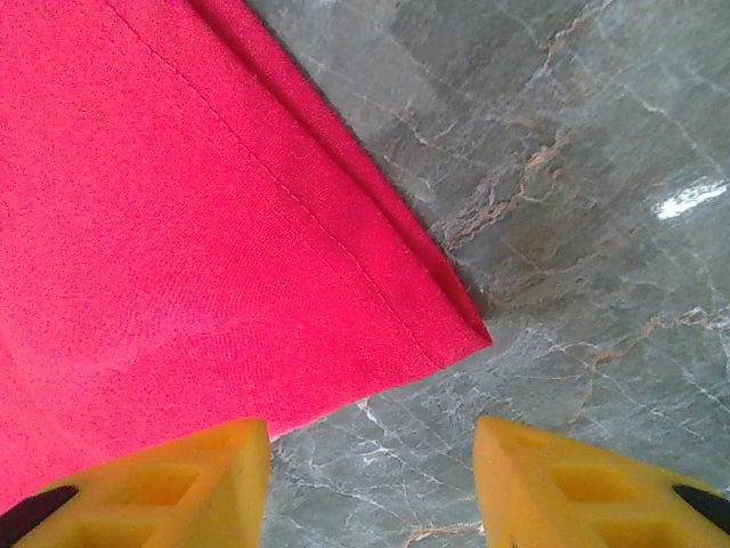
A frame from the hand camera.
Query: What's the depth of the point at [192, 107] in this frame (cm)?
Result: 9.9 cm
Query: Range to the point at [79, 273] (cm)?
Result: 13.6 cm
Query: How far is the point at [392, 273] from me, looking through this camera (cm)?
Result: 10.7 cm
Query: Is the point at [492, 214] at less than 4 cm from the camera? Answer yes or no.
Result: No
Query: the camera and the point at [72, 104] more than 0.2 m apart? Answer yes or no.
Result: No
